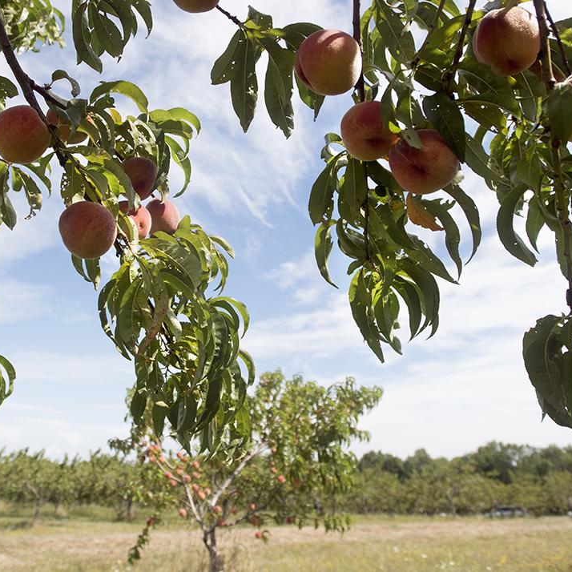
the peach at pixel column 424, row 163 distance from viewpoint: 50.4 centimeters
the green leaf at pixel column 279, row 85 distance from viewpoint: 65.0 centimeters
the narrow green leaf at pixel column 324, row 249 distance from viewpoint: 67.0 centimeters
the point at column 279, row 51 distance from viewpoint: 64.4 centimeters
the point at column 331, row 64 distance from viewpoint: 56.2 centimeters
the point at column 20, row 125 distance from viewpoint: 71.7 centimeters
